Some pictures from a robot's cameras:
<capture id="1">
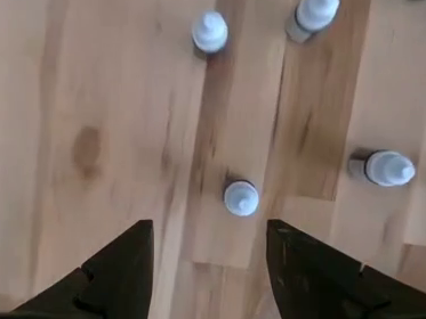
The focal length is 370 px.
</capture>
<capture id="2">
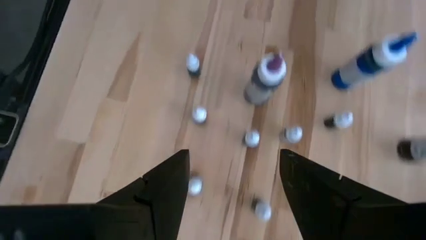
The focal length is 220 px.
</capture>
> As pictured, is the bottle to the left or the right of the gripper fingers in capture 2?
right
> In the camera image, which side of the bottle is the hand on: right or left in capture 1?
left
